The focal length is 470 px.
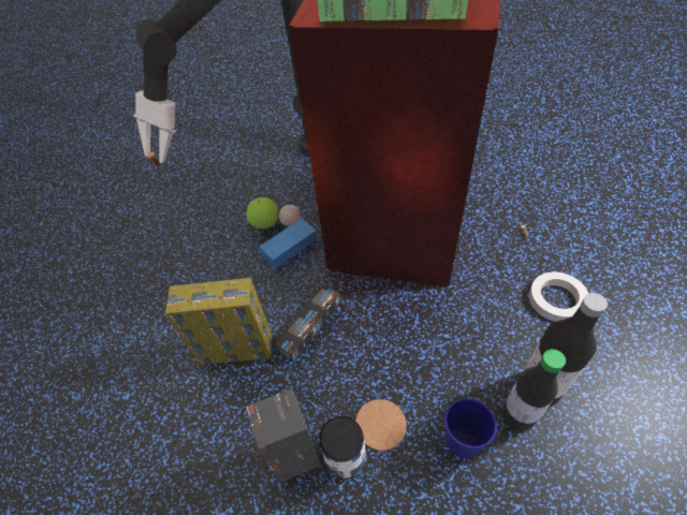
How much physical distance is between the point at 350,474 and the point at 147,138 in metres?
0.896

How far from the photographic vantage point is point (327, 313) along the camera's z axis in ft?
3.384

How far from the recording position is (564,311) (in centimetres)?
99.3

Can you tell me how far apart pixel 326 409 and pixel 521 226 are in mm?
634

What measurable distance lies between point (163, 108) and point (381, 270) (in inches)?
24.63

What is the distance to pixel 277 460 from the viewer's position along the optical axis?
750 mm

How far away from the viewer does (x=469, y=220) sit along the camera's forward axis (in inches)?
47.01

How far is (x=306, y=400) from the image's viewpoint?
932 mm

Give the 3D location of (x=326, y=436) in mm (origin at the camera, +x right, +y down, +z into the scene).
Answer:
(-28, 295, 779)

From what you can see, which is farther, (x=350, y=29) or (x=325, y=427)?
(x=325, y=427)

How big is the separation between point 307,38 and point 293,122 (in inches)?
32.91

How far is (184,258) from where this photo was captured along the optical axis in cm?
118.1

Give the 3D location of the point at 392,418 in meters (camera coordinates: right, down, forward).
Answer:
(0.091, 0.305, 0.897)

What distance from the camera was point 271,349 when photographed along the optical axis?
1.002m

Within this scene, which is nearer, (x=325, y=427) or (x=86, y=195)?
(x=325, y=427)

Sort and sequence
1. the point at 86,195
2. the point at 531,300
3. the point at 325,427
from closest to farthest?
1. the point at 325,427
2. the point at 531,300
3. the point at 86,195

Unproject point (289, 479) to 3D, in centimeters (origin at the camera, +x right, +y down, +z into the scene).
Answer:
(-9.8, 39.9, 84.4)

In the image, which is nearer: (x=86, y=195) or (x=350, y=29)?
(x=350, y=29)

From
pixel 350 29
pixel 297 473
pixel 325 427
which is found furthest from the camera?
pixel 297 473

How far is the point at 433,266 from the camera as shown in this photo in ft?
3.374

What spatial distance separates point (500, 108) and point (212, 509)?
1308 millimetres

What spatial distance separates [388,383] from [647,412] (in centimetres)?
46.4

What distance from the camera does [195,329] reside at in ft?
2.885
